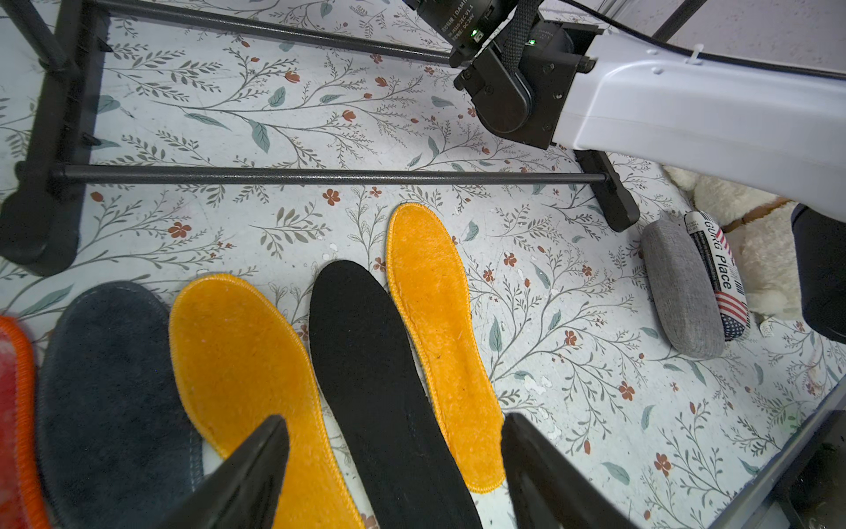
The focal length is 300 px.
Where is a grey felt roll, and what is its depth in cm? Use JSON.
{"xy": [683, 292], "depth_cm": 32.5}
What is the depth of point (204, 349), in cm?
20.2
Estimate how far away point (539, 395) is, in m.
0.266
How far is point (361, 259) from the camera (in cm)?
27.0
